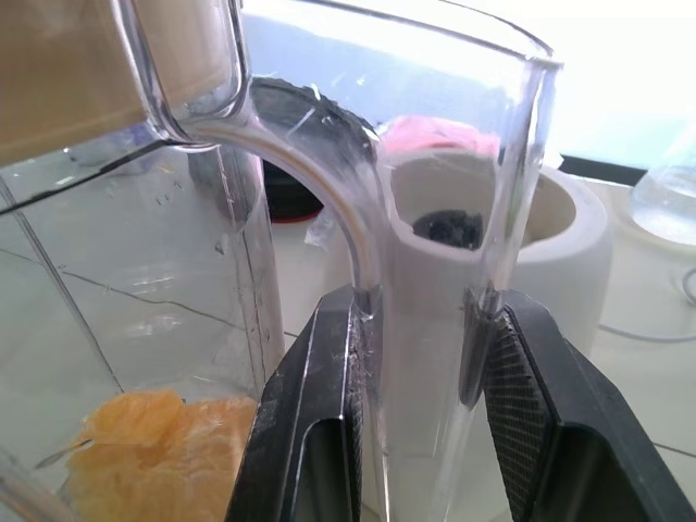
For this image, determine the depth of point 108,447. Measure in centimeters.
approx. 11.4 centimeters

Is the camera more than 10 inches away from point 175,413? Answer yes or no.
no

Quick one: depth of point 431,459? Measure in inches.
approx. 3.9 inches

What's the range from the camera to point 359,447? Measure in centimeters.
approx. 6.8 centimeters

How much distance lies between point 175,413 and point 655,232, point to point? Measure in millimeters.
approx. 462 millimeters

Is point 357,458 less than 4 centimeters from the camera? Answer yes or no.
no

